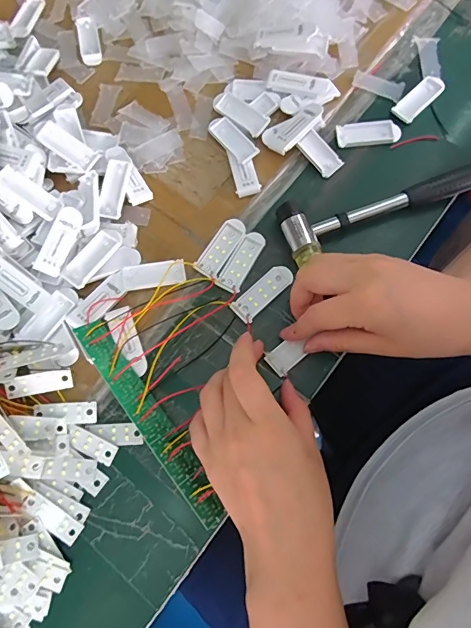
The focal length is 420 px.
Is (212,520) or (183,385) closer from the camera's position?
(212,520)

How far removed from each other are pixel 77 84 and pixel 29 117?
0.222 ft

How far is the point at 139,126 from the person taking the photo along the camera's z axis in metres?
0.386

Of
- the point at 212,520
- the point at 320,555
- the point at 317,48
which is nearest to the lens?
the point at 320,555

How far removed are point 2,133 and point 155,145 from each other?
0.127 meters

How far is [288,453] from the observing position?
25.4 centimetres

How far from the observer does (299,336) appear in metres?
0.315

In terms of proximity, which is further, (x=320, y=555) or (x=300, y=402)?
(x=300, y=402)

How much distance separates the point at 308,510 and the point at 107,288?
22.6 centimetres

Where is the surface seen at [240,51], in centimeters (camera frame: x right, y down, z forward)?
(0.4, -25.1, 40.2)

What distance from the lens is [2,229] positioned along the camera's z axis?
333 mm

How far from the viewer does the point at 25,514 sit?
306 millimetres

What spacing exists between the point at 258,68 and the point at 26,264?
285 millimetres

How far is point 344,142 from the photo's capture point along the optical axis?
38.5 centimetres

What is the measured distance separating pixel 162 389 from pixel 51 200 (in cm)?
18.3

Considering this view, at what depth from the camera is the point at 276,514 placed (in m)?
0.251

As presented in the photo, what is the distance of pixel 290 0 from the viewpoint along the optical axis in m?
0.396

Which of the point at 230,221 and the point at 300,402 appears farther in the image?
the point at 230,221

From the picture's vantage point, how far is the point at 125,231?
363 millimetres

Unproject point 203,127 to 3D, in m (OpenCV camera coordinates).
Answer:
(-0.029, -0.173, 0.391)

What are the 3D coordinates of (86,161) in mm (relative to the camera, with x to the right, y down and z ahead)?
(-130, -133, 367)

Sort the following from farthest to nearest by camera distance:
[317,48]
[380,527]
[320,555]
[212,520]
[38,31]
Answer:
[38,31] → [317,48] → [380,527] → [212,520] → [320,555]

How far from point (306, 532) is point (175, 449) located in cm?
10.8
